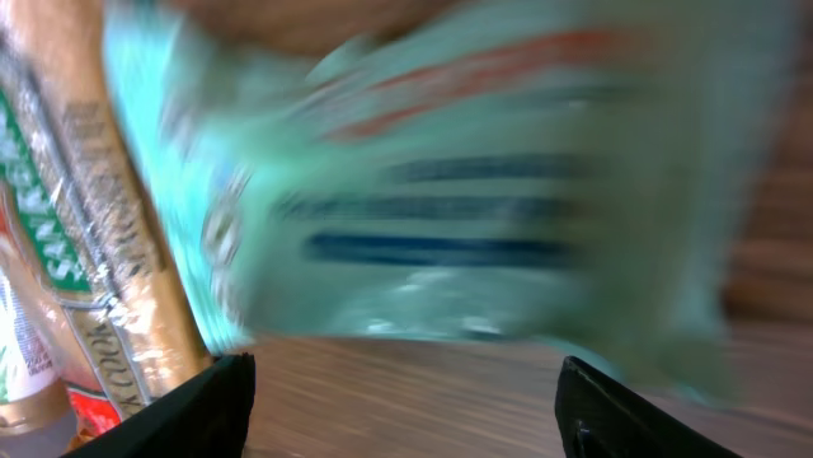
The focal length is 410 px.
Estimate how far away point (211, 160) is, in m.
0.11
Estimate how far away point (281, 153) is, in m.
0.11
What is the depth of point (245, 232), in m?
0.12
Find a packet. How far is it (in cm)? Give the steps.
Pixel: (466, 182)
Opposite edges: (153, 197), (739, 197)
Apparent size = 739 - 153 = 586 px
Physical size ≈ 14.5 cm
Depth = focal length × physical size / apparent size = 410 × 14.5 / 586 = 10.1 cm
